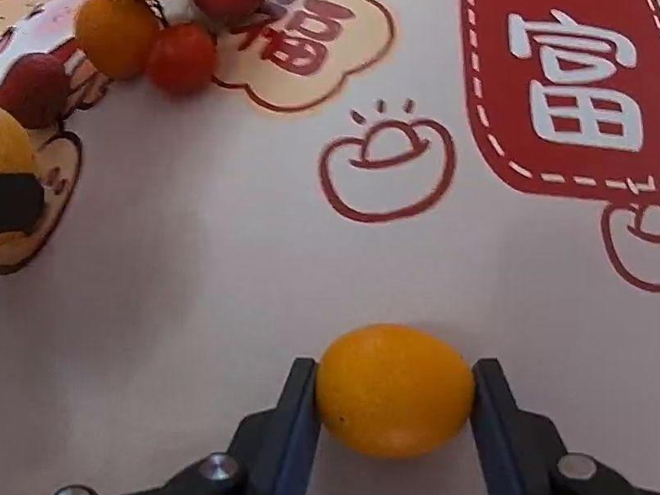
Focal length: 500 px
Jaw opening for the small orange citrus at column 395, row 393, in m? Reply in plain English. From the image, the width of the small orange citrus at column 395, row 393 is estimated at 0.035 m.
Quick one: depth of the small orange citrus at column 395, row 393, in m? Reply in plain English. From the lens, the small orange citrus at column 395, row 393 is about 0.103 m away.
